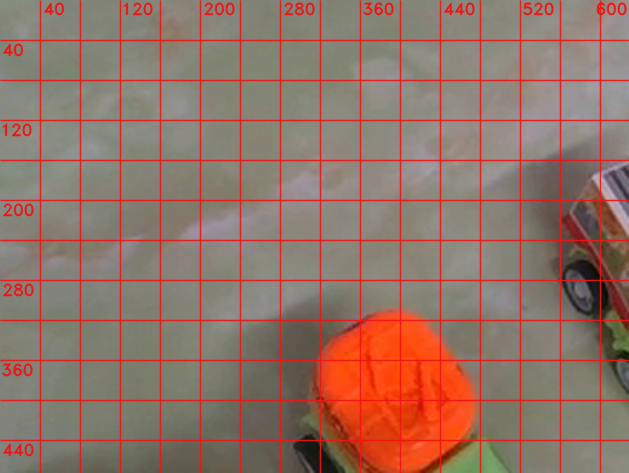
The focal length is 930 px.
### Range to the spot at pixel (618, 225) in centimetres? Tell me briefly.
Roughly 18.4 centimetres.

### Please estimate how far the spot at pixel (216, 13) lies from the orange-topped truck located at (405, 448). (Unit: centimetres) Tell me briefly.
It's about 13.3 centimetres.

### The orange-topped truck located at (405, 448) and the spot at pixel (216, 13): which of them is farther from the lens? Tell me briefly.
I think the spot at pixel (216, 13).

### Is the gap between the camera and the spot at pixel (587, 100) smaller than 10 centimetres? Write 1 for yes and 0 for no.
0

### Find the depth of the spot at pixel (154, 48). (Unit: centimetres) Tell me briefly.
The spot at pixel (154, 48) sits about 24.4 centimetres away.

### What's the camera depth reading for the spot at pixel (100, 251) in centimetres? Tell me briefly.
22.0 centimetres from the camera.

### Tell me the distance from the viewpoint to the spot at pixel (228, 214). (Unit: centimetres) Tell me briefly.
About 22.4 centimetres from the camera.

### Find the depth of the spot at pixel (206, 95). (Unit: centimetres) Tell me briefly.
It's roughly 23.8 centimetres from the lens.

